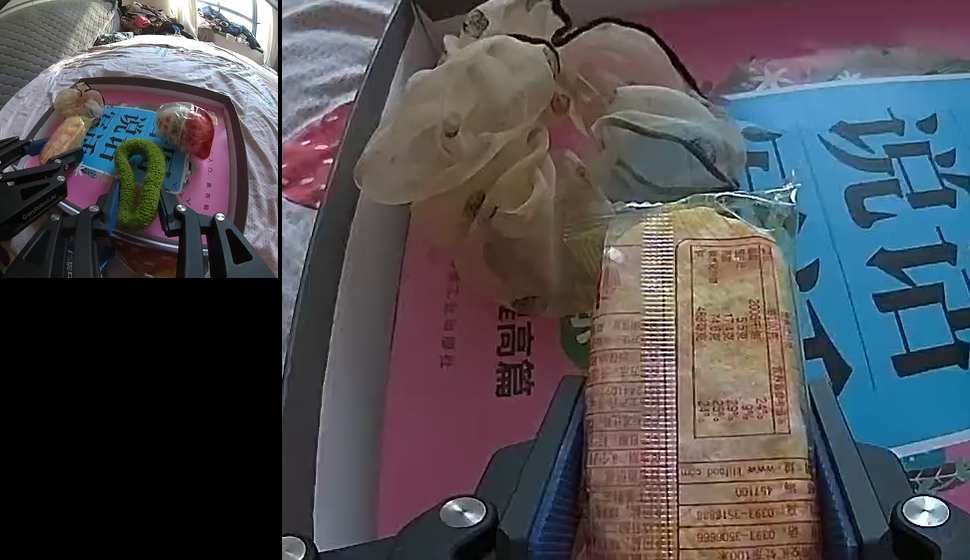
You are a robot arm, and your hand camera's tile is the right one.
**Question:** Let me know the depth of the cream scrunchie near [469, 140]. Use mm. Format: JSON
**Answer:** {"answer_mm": 140}

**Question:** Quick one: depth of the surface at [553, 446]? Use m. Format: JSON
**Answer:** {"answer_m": 0.096}

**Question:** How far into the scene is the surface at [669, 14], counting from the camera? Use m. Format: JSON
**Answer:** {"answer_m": 0.211}

